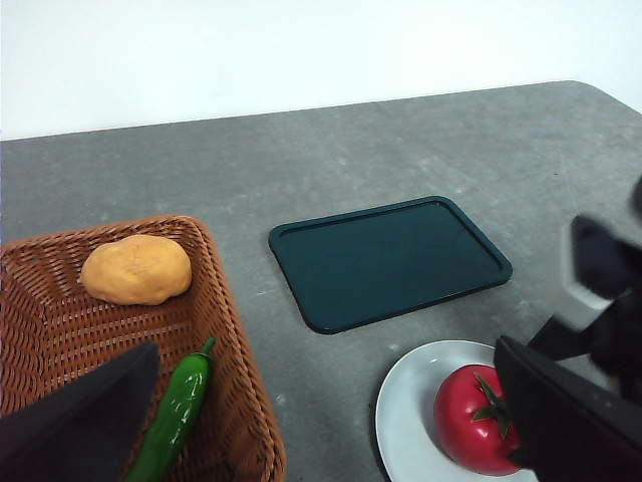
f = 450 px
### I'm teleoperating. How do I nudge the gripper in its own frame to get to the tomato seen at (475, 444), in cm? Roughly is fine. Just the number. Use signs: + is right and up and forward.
(11, -20, 17)

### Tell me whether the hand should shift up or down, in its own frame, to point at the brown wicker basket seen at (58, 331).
down

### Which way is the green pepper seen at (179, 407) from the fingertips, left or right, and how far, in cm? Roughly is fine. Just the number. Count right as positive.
-11

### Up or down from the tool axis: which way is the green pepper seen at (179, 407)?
down

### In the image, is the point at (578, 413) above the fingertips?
no

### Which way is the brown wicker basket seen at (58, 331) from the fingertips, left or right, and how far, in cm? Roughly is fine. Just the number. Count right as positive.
-25

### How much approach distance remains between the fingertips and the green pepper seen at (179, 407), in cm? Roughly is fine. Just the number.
18

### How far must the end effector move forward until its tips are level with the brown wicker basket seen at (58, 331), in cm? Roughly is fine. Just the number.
26

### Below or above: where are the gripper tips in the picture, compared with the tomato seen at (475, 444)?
above

